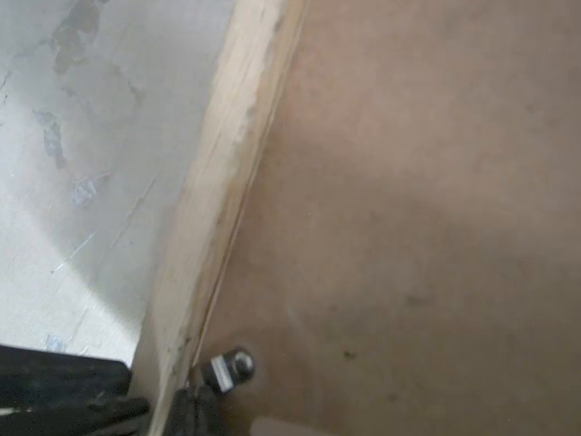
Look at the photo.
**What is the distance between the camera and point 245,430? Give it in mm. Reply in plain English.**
96 mm.

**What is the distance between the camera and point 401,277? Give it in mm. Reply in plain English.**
84 mm.

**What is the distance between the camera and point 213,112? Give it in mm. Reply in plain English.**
89 mm.

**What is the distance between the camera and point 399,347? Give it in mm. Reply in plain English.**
84 mm.

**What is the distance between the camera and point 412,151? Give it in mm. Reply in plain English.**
83 mm.

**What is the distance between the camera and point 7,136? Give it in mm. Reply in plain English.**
175 mm.

